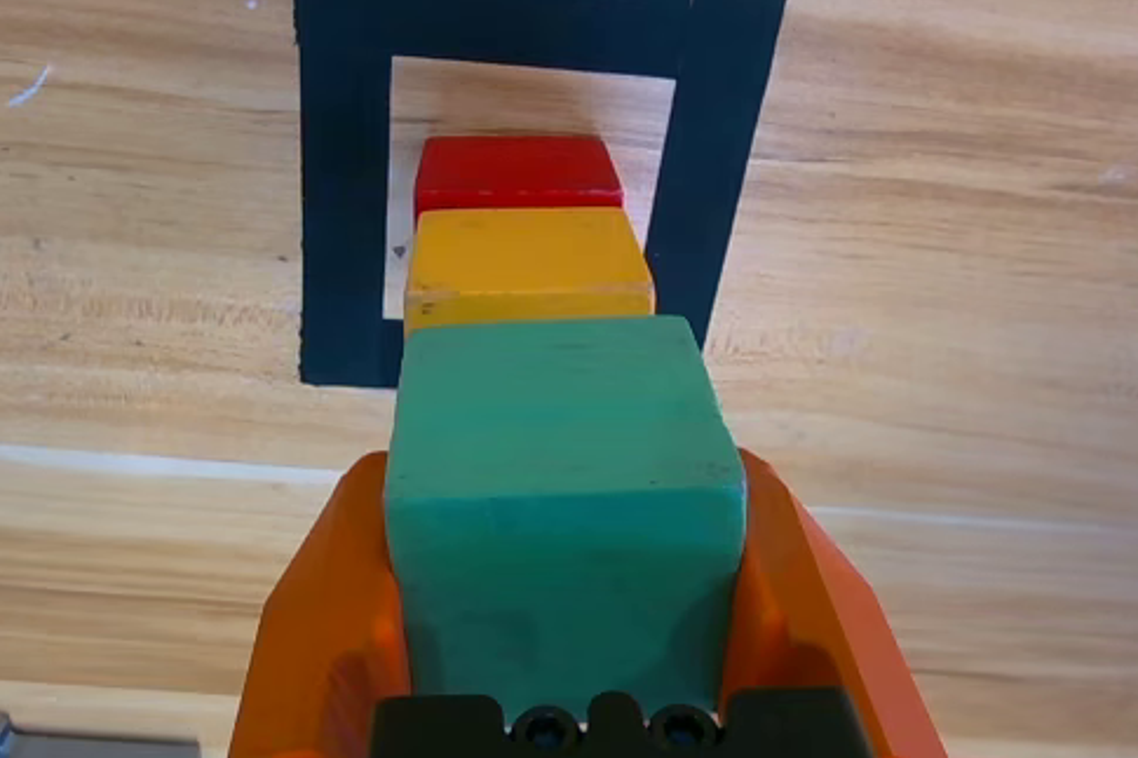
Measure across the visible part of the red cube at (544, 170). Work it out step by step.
Real size ≈ 4.0 cm
Endpoints: (417, 178), (614, 167)
Size in pixels = √((614 − 417)² + (178 − 167)²) = 197 px
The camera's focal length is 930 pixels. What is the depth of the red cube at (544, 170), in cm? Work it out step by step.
Distance from the camera = focal length × real size / size in pixels = 930 × 4.0 / 197 = 18.9 cm
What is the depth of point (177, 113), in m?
0.205
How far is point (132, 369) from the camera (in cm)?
23.8
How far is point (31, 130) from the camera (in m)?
0.206
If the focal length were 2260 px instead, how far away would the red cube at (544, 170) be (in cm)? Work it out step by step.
Distance from the camera = focal length × real size / size in pixels = 2260 × 4.0 / 197 = 45.9 cm
